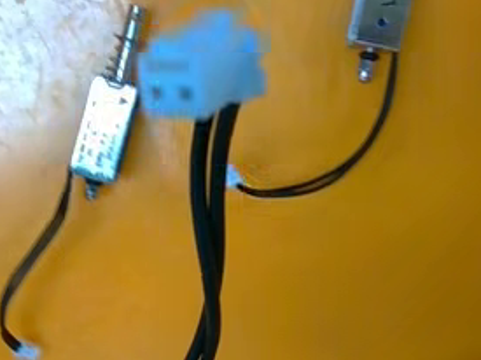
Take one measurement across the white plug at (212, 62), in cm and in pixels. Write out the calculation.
Actual size ~ 4.2 cm
Edge pixels: (140, 95), (261, 41)
Size in the image = sqrt((261 - 140)**2 + (95 - 41)**2) = 133 px
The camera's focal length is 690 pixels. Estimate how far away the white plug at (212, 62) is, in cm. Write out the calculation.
Depth = focal length * actual size / size in the image = 690 * 4.2 / 133 = 21.8 cm
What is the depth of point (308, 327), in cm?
23.6
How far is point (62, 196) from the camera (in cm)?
22.2
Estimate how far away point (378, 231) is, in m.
0.226
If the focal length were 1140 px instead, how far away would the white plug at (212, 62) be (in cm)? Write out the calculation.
Depth = focal length * actual size / size in the image = 1140 * 4.2 / 133 = 36.0 cm
